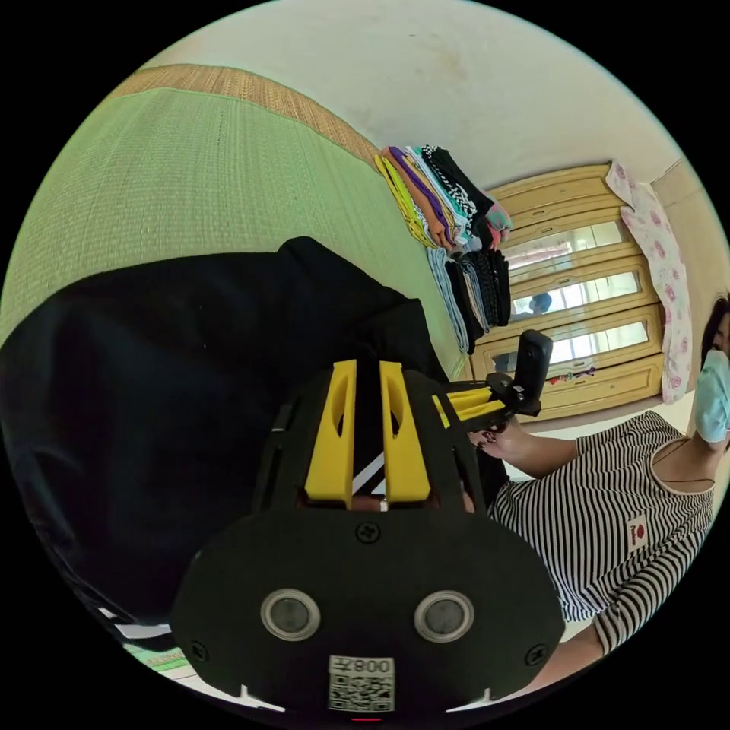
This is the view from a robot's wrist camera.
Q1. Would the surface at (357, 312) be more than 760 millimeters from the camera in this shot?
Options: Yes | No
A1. No

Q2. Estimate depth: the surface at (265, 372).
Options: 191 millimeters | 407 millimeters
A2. 191 millimeters

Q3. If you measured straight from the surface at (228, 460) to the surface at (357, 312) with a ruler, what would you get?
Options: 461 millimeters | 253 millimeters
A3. 253 millimeters

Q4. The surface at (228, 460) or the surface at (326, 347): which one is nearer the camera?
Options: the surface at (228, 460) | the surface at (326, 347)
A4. the surface at (228, 460)

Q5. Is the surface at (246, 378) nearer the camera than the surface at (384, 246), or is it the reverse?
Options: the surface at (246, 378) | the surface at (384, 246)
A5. the surface at (246, 378)

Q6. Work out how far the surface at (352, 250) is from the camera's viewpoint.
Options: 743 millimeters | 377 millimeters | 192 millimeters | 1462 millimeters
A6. 377 millimeters

